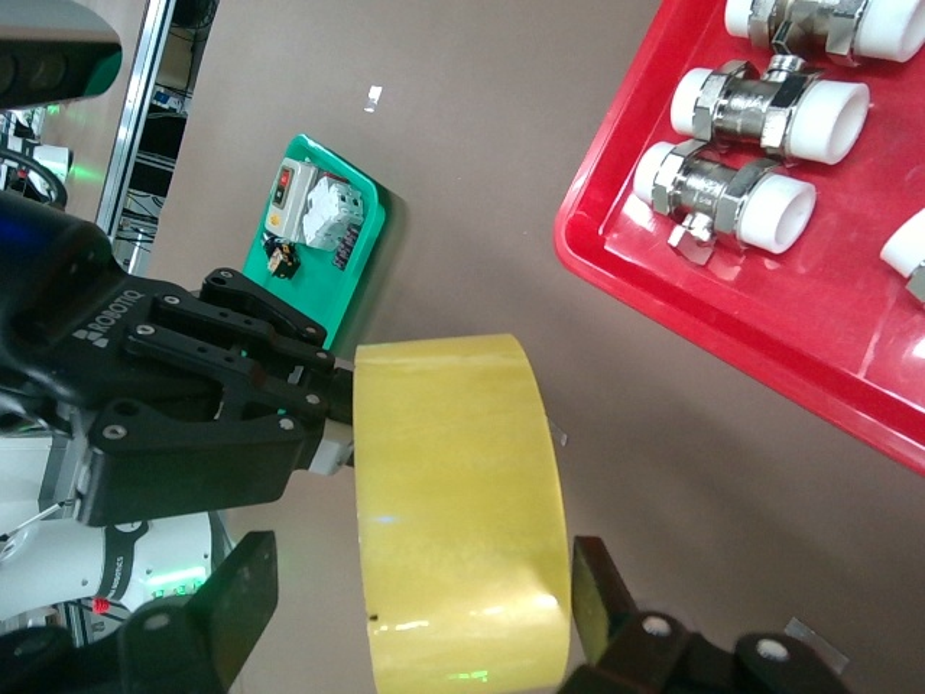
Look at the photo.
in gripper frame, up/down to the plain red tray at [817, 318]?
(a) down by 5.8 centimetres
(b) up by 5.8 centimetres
b
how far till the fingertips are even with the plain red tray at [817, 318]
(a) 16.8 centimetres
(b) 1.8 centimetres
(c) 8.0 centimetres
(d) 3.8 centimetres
a
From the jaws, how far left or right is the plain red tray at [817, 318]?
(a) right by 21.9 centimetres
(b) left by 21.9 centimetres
a
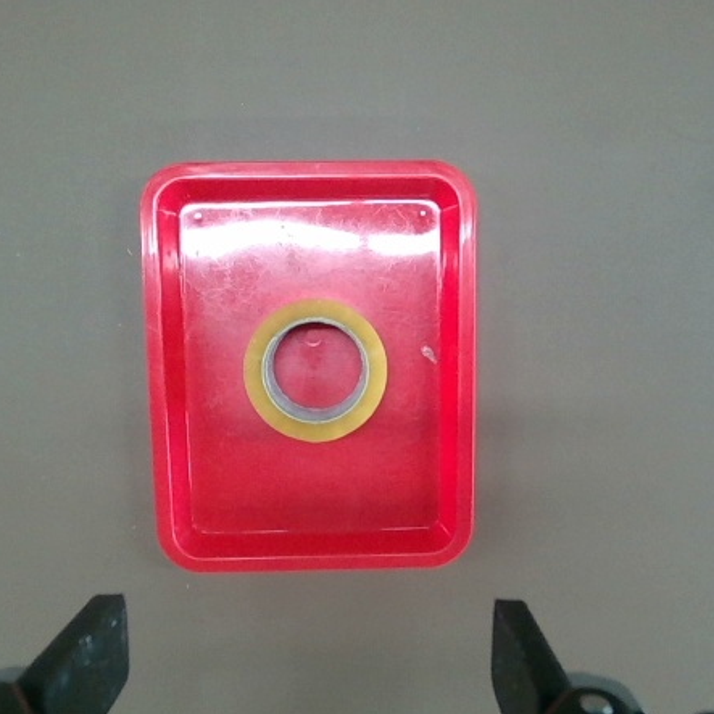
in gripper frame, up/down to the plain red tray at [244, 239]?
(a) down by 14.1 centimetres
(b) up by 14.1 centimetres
b
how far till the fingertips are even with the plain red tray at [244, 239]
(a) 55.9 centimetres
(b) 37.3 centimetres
b
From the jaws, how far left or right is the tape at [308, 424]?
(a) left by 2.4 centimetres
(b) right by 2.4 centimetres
a
